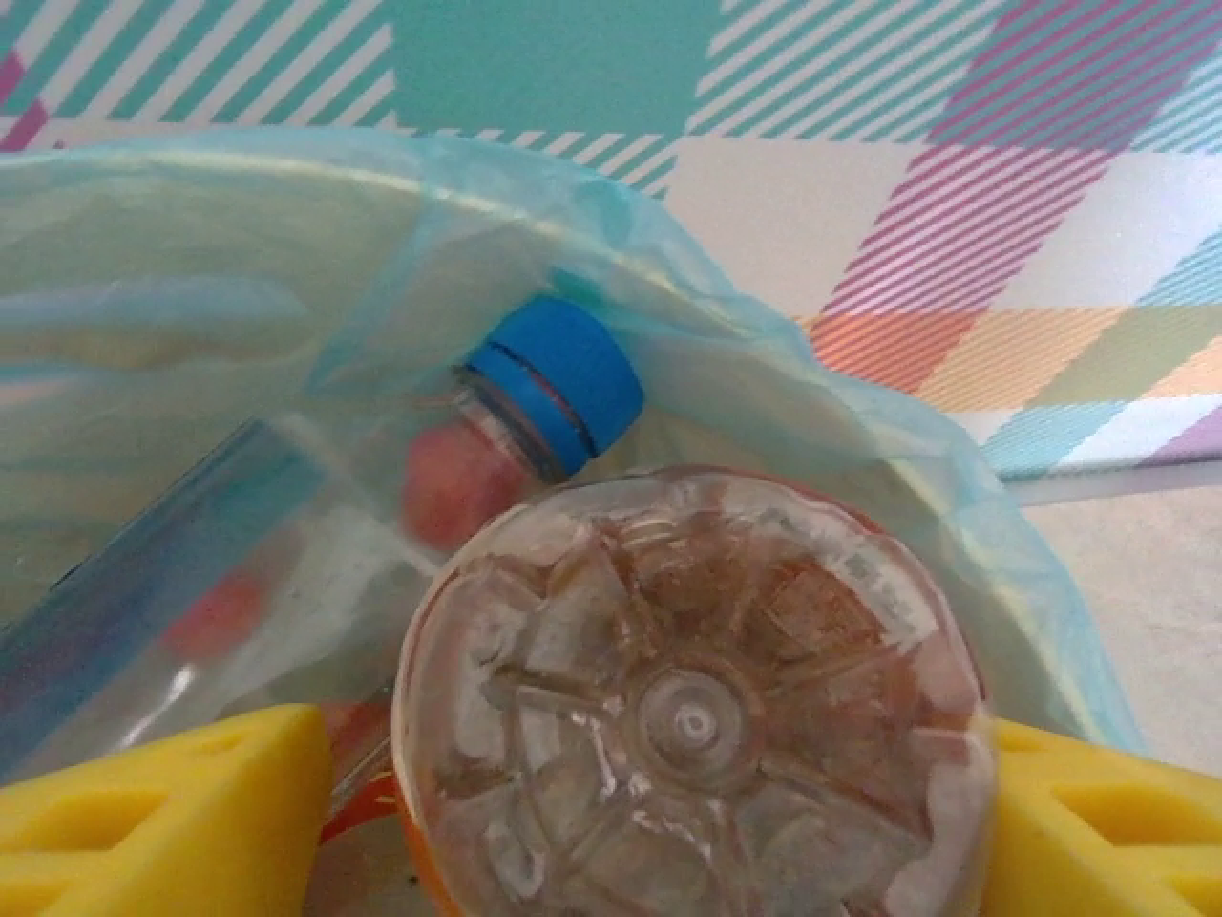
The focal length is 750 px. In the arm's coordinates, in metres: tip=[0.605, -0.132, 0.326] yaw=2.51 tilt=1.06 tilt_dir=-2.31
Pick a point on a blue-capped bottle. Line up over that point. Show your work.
Blue-capped bottle: at (554, 383)
Where the gripper would land: (606, 744)
Error right in the picture ≈ -0.008 m
Error up in the picture ≈ 0.065 m
Picture right, in the arm's axes = (cos(yaw), sin(yaw)) = (cos(2.51), sin(2.51)) = (-0.807, 0.590)
Picture up, in the arm's axes = (-sin(yaw), cos(yaw)) = (-0.590, -0.807)
Move = error right × picture right + error up × picture up = -0.008 × (-0.807, 0.590) + 0.065 × (-0.590, -0.807) = (-0.032, -0.057) m
Target = tip + move = (0.605, -0.132) + (-0.032, -0.057) = (0.573, -0.189) m
Distance to move = √((-0.032)² + (-0.057)²) = 0.065 m
Lined up before the move (within 0.02 m)? 0.065 ≥ 0.02, so no
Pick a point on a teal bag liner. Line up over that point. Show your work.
Teal bag liner: at (191, 287)
Where the gripper would land: (606, 744)
Error right in the picture ≈ -0.080 m
Error up in the picture ≈ 0.089 m
Picture right, in the arm's axes = (cos(yaw), sin(yaw)) = (cos(2.51), sin(2.51)) = (-0.807, 0.590)
Picture up, in the arm's axes = (-sin(yaw), cos(yaw)) = (-0.590, -0.807)
Move = error right × picture right + error up × picture up = -0.080 × (-0.807, 0.590) + 0.089 × (-0.590, -0.807) = (0.012, -0.119) m
Target = tip + move = (0.605, -0.132) + (0.012, -0.119) = (0.617, -0.251) m
Distance to move = √(0.012² + (-0.119)²) = 0.120 m
Lined up before the move (within 0.02 m)? 0.120 ≥ 0.02, so no
